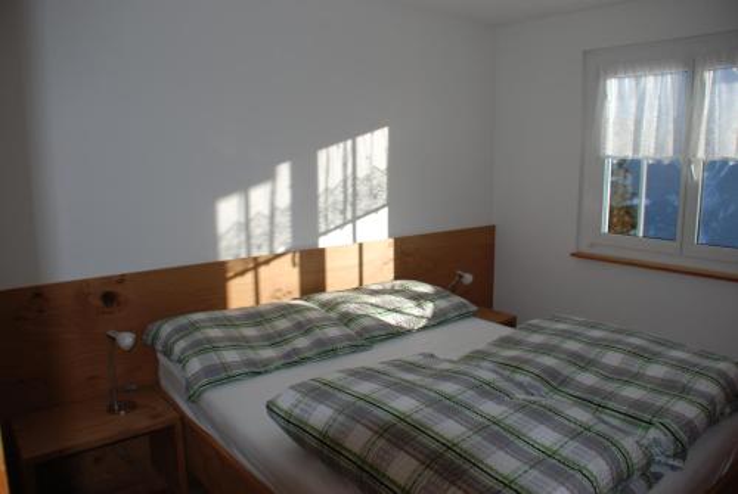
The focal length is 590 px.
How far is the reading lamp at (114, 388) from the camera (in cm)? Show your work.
Opposite edges: (121, 330), (121, 414)
Real size ≈ 32.8 cm
Apparent size = 414 − 330 = 84 px
Distance = focal length × real size ÷ apparent size = 590 × 32.8 ÷ 84 = 230.4 cm
